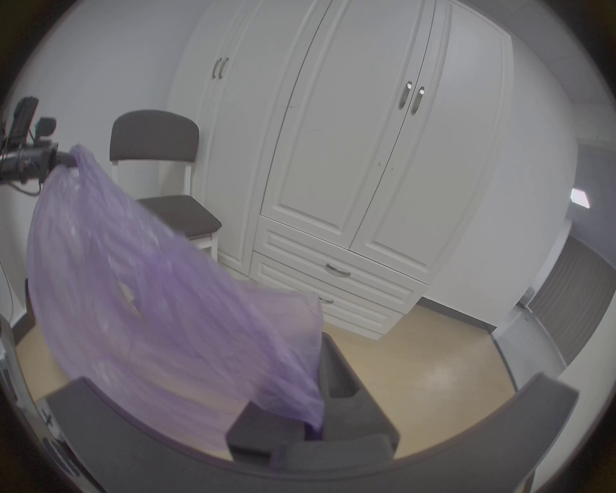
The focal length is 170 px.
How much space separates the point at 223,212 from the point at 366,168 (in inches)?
25.60

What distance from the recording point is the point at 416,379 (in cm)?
64.1

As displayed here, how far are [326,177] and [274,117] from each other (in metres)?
0.30

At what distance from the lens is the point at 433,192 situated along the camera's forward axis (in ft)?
1.58

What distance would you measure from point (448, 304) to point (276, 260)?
1.55m

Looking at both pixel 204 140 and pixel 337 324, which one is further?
pixel 337 324

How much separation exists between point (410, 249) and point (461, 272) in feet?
3.22

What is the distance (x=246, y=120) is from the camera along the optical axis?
1.777 feet

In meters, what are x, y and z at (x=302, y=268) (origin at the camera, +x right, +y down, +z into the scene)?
(-0.026, 0.095, 0.741)

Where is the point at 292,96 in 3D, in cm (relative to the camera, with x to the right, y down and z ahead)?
(-5.6, -53.9, 47.0)

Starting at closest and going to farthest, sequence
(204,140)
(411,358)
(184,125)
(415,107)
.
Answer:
(415,107) < (184,125) < (204,140) < (411,358)

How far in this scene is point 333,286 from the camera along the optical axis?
73.3 centimetres

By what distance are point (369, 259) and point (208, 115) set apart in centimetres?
95.5

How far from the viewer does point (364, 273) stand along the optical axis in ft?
2.19

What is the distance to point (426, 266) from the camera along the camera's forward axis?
0.59 m

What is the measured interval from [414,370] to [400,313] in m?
0.40

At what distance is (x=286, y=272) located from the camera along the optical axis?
776mm

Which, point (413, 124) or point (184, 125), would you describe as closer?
point (413, 124)

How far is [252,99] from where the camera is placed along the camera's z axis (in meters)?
0.50

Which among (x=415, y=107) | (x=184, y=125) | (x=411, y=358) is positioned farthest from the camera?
(x=411, y=358)

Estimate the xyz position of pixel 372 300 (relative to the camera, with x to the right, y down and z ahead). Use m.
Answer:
(0.293, 0.240, 0.706)

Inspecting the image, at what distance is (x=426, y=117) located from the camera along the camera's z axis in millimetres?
389

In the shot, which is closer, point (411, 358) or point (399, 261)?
point (399, 261)
